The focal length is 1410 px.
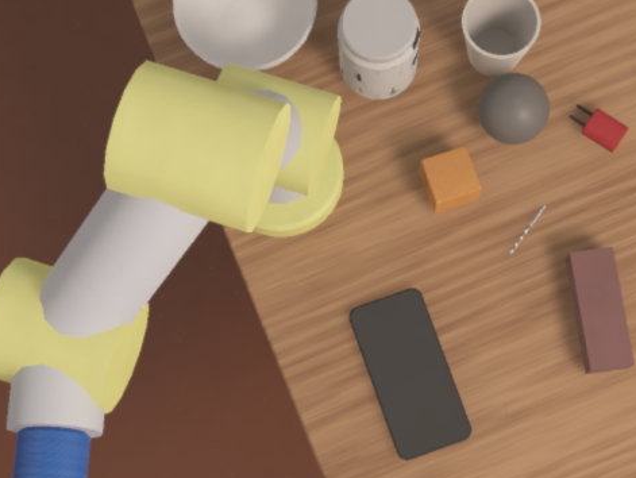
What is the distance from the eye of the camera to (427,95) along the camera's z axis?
4.414 feet

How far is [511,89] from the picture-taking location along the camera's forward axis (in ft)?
4.183

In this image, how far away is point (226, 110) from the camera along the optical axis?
884mm

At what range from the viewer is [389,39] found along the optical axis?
4.065ft

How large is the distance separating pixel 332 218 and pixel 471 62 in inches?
7.87

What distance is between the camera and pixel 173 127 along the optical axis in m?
0.879

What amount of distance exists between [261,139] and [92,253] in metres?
0.154

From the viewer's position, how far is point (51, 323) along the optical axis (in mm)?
983

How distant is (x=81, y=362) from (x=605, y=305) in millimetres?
509

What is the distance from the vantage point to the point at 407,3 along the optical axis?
1245 millimetres

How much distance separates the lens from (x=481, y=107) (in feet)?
4.242

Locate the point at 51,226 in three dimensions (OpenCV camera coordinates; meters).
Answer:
(-0.381, -0.018, 2.018)

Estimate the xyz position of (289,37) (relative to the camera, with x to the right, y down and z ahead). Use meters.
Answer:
(-0.027, -0.194, 1.351)

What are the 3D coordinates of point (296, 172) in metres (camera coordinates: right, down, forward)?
(-0.018, -0.054, 1.142)

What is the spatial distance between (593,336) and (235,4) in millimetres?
467

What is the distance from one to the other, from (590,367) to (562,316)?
6.3cm

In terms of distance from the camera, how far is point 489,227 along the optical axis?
4.318ft
